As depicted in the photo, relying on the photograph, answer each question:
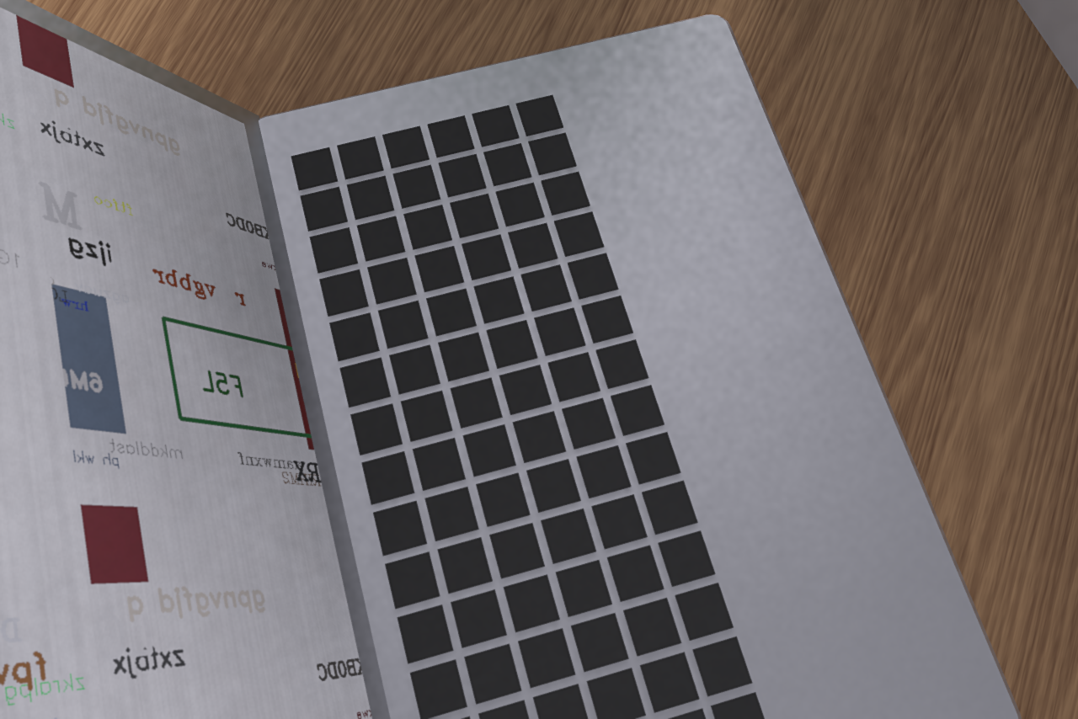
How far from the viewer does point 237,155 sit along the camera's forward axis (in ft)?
1.297

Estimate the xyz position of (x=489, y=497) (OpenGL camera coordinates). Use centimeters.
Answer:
(-1.8, -5.0, -36.4)

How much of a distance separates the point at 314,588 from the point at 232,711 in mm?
55

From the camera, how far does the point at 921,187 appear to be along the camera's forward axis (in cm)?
42.5

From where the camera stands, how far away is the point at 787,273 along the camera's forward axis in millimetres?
397

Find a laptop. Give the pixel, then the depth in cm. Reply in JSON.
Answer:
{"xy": [446, 405], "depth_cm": 37.7}

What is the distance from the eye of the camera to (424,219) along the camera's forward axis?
1.320 feet

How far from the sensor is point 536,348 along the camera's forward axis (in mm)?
385

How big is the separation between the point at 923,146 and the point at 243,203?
11.12 inches

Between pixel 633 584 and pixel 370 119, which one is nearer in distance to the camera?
pixel 633 584

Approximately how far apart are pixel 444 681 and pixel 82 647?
0.126m

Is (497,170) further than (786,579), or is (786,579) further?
(497,170)

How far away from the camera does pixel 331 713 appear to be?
31.6cm

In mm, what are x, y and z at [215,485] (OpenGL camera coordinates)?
(-101, -39, -314)

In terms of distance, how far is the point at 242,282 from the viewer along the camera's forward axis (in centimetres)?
36.6

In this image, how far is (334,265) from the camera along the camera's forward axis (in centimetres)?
39.5

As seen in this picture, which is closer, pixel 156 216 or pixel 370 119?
pixel 156 216

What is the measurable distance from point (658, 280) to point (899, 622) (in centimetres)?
15.2
